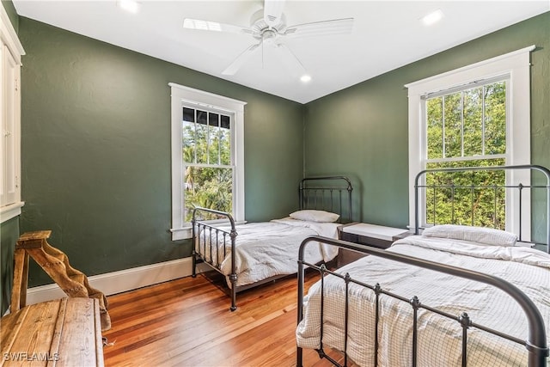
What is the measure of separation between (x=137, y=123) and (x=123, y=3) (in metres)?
1.14

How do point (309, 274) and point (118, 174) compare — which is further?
point (309, 274)

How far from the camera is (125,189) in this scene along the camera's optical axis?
263cm

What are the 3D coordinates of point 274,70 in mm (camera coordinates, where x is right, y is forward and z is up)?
(-6, 3102, 1453)

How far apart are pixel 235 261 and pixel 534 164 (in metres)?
2.85

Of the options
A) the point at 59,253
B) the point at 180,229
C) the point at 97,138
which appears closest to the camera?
the point at 59,253

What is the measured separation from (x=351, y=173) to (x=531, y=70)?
206 centimetres

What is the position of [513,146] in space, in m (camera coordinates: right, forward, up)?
(2.25, 2.29, 0.35)

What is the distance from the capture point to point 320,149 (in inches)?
162

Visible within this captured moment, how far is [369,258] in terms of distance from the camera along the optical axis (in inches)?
66.9

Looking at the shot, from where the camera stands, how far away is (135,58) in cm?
272

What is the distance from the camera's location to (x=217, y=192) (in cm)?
345

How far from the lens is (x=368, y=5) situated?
2006 mm

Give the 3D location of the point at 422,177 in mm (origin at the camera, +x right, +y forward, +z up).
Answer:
(1777, 2920, 73)

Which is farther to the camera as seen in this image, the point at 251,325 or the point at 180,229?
the point at 180,229

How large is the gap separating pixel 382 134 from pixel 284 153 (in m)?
1.57

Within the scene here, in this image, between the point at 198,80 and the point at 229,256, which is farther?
the point at 198,80

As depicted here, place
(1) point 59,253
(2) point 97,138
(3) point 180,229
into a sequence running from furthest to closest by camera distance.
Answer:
(3) point 180,229, (2) point 97,138, (1) point 59,253

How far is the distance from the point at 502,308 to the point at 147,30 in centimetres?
325

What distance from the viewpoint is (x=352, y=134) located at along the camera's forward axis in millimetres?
3654

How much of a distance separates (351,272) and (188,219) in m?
2.31

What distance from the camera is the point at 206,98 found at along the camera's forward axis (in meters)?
3.22

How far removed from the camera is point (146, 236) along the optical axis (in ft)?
9.05
